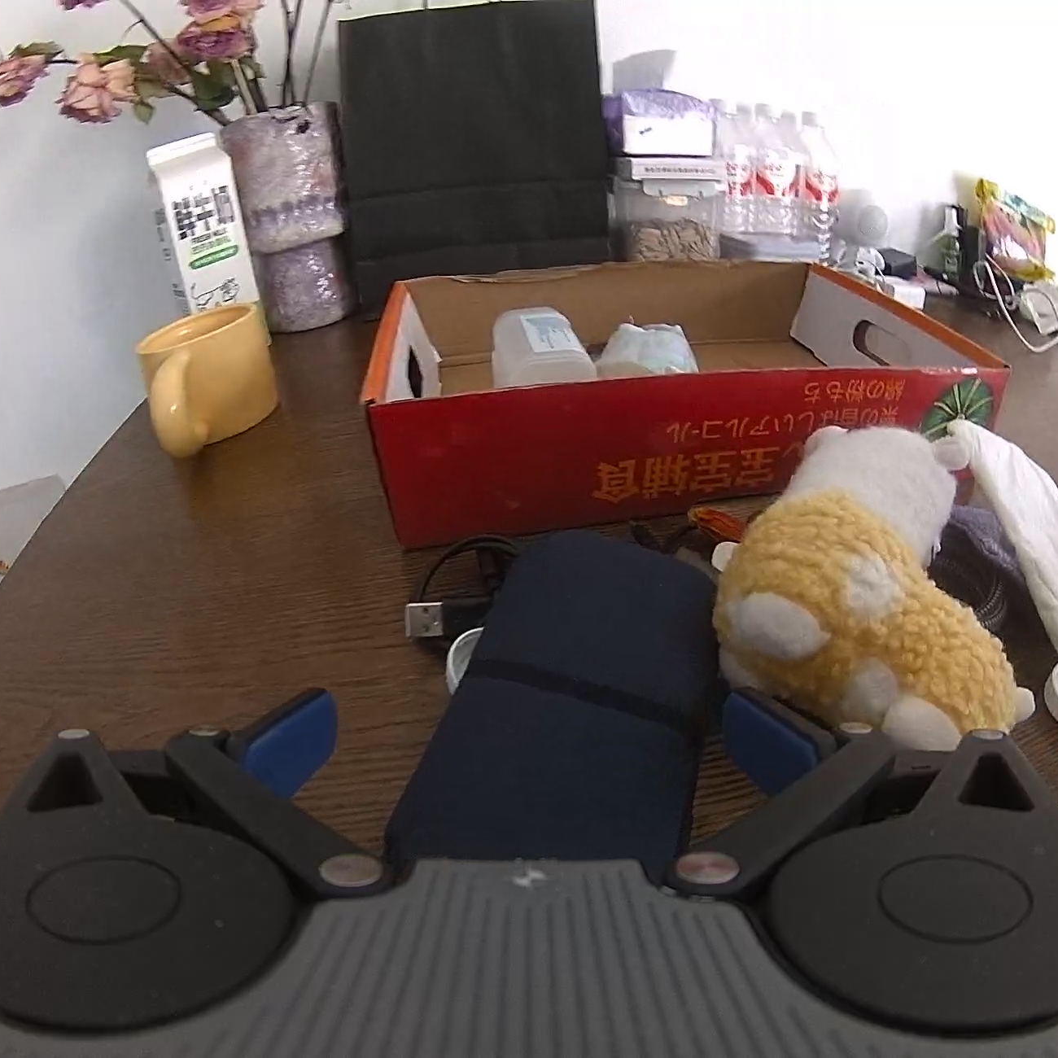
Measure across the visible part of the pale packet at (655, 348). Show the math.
Actual span ≈ 4.6 cm
Endpoints: (602, 352), (690, 346)
Span in the image = √((690 - 602)² + (352 - 346)²) = 88 px
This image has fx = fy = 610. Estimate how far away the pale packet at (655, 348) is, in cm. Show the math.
Distance = focal length × actual span / span in the image = 610 × 4.6 / 88 = 31.9 cm
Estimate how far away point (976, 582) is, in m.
0.192
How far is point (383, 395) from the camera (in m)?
0.234
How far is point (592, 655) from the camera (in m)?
0.165
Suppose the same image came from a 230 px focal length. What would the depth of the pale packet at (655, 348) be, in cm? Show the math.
Distance = focal length × actual span / span in the image = 230 × 4.6 / 88 = 12.0 cm
